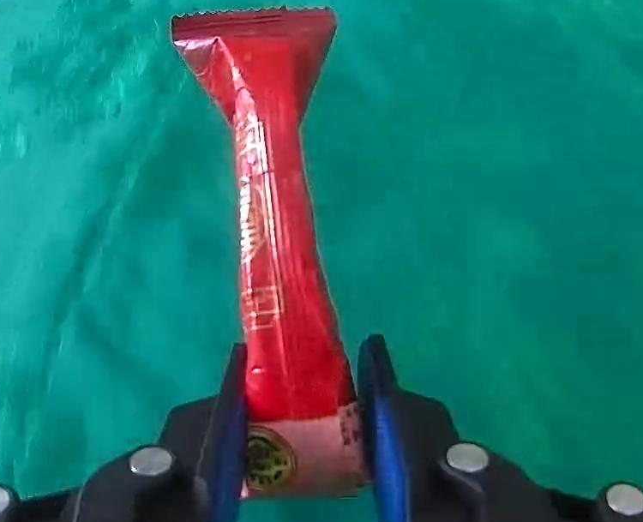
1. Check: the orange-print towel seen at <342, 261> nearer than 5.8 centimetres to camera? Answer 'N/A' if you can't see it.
N/A
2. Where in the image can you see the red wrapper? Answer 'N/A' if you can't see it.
<272, 201>
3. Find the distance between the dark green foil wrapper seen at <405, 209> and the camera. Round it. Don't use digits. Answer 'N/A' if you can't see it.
N/A
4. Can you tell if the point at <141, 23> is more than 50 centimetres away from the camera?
no
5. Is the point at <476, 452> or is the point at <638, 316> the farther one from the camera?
the point at <638, 316>
